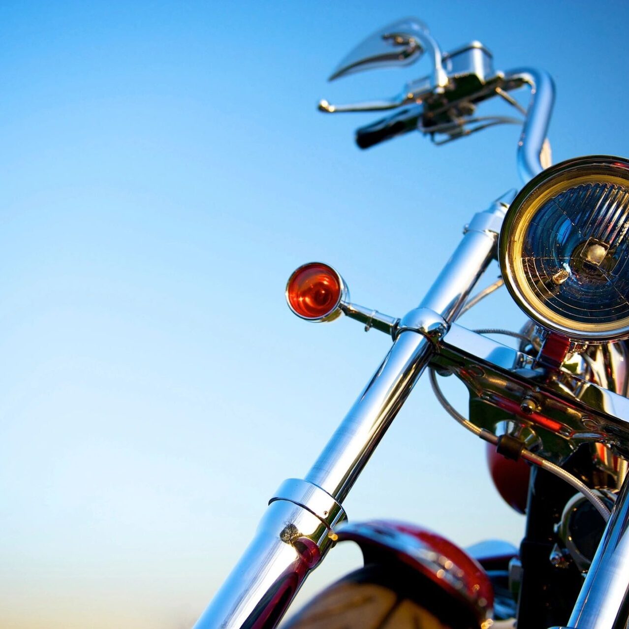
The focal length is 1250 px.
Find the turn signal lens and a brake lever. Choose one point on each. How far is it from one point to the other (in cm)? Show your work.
Turn signal lens: at (316, 292), depth: about 139.9 cm
Brake lever: at (384, 104), depth: about 185.9 cm
Gap across the image: about 30.4 cm
Depth gap = 185.9 - 139.9 = 46.0 cm
Distance = sqrt(gap across the image^2 + depth gap^2) = sqrt(30.4^2 + 46.0^2) = 55.1 cm
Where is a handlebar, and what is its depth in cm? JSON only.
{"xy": [456, 124], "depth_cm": 189.9}
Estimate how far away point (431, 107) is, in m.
1.87
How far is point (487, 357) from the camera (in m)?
1.30
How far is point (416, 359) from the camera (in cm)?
130.1
